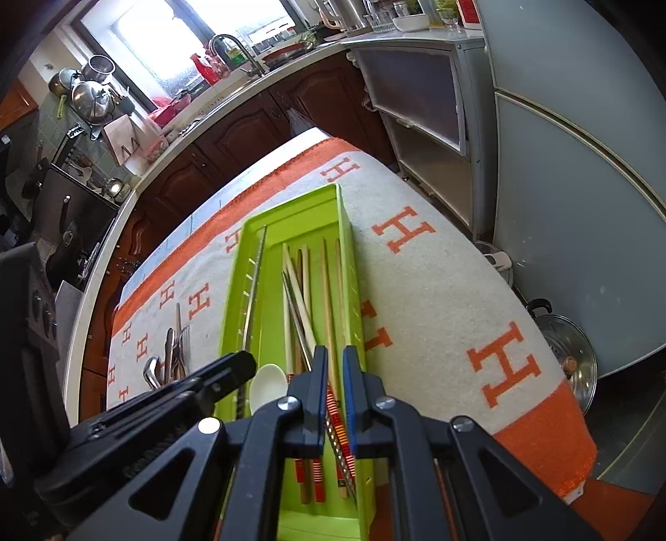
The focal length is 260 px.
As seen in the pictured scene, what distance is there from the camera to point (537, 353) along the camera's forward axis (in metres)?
0.13

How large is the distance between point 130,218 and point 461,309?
1127 millimetres

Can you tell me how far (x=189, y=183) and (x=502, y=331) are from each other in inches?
46.25

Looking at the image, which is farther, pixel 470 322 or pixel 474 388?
pixel 470 322

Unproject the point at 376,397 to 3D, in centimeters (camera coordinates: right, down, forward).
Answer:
(1.6, 4.0, 8.5)

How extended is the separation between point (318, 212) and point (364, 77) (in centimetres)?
89.9

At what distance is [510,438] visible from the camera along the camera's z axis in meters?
0.12

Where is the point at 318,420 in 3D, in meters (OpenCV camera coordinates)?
(-0.005, 0.042, 0.073)

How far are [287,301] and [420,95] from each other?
0.70 m

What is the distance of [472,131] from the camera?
1.525 feet

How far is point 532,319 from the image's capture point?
14.8 cm

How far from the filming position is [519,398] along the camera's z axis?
0.13 metres

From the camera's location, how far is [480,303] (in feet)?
0.56

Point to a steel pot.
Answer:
(570, 362)

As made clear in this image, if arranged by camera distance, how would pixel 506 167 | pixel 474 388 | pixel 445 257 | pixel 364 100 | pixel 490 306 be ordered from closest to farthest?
pixel 474 388 < pixel 490 306 < pixel 445 257 < pixel 506 167 < pixel 364 100

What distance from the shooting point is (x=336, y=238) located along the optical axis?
257mm

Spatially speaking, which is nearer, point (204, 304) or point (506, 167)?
point (204, 304)

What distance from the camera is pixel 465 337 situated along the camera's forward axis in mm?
164
